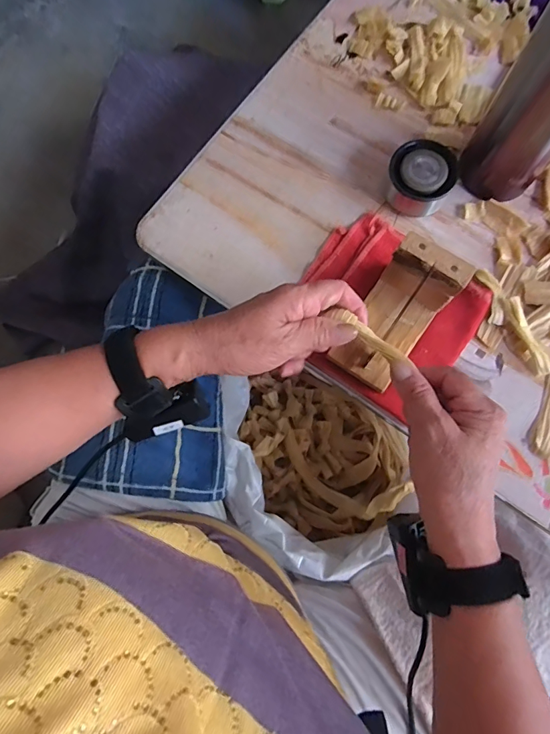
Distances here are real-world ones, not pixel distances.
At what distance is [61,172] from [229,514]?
93.9 cm

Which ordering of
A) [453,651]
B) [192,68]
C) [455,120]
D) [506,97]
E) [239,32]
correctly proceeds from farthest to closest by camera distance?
[239,32] → [192,68] → [455,120] → [506,97] → [453,651]

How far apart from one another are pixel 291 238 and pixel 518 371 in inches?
9.93

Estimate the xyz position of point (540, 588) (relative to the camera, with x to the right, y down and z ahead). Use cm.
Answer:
(25.0, 20.9, 40.0)

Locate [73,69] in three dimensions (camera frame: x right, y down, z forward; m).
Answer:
(-0.503, -0.742, 1.059)

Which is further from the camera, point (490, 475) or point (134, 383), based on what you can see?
point (134, 383)

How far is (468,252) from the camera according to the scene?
0.426m

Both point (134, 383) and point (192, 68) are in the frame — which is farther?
point (192, 68)

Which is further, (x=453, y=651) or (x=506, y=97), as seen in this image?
(x=506, y=97)

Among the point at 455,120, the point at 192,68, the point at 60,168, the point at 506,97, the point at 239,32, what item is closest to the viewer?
the point at 506,97

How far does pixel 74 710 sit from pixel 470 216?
0.476 m

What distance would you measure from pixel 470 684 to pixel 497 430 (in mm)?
152

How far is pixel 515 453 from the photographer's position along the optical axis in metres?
0.380

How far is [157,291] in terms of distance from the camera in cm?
43.7

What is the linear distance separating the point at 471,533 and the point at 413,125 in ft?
1.359

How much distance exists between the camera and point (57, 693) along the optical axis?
15.8cm

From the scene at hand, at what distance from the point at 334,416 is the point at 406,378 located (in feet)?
1.296

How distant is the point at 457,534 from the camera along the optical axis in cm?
26.1

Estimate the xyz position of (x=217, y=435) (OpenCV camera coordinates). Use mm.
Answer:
(-65, 78, 479)

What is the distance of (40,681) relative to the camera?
15.8cm

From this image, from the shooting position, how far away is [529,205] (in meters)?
0.434

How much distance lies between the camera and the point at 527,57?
1.068ft

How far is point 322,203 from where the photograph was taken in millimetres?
439
